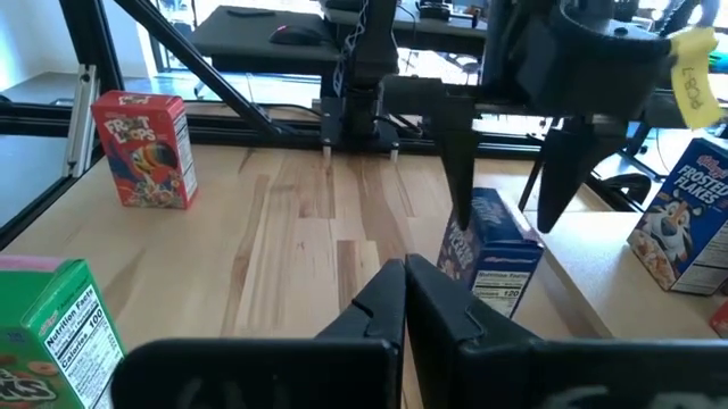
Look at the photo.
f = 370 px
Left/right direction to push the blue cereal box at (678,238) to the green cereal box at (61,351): left.
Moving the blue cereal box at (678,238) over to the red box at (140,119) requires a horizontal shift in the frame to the left.
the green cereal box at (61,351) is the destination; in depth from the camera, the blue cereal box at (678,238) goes closer
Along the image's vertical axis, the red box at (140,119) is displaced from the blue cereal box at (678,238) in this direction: up.
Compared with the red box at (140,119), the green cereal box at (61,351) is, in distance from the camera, closer.
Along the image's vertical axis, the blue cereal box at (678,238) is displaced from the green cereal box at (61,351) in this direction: up.
